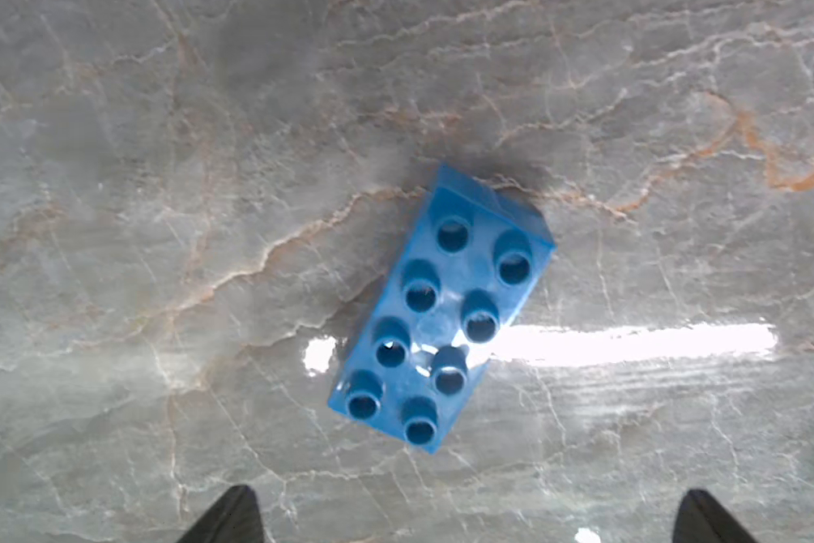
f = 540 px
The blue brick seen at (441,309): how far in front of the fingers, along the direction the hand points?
Along the tool axis, the blue brick seen at (441,309) sits beyond the tool tip by 0.044 meters.
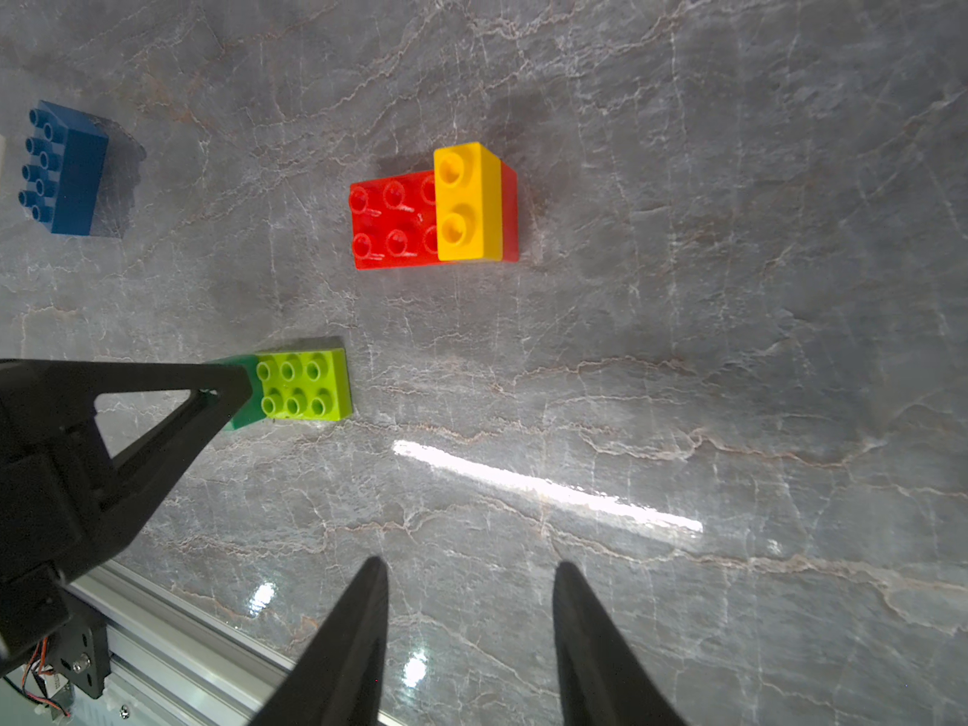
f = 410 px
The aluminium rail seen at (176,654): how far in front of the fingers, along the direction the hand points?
Along the tool axis, the aluminium rail seen at (176,654) sits beyond the tool tip by 0.108 meters.
